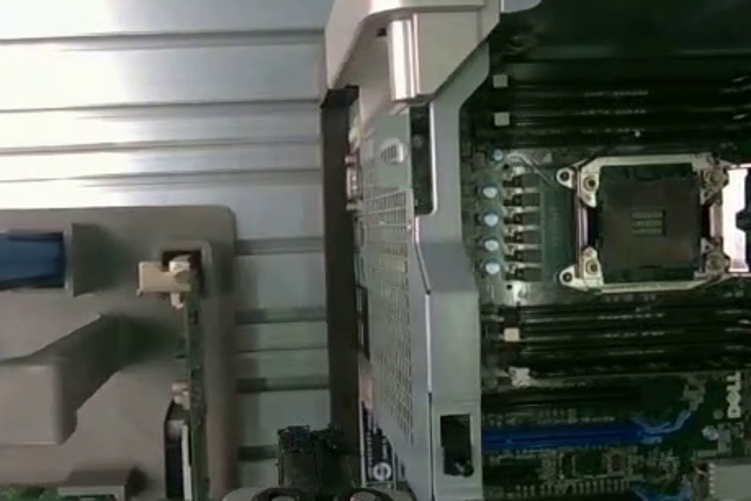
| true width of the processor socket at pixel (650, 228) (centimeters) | 8.2 |
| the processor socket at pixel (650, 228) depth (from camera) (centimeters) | 35.6 |
